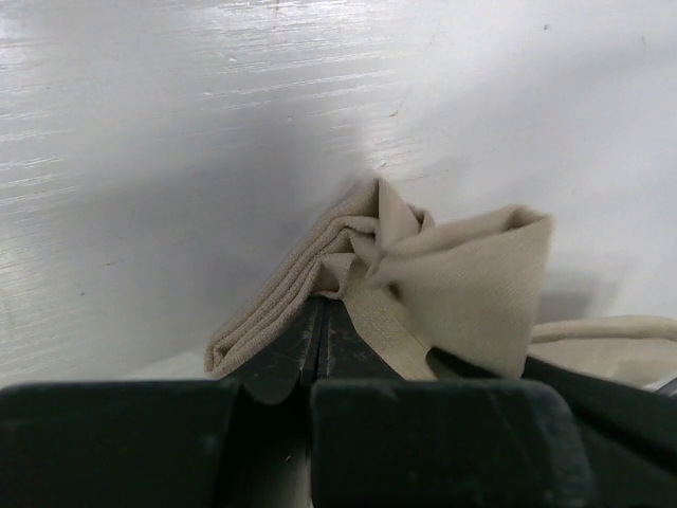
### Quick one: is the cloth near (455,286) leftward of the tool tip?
No.

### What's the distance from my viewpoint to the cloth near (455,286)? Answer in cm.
12.2 cm.

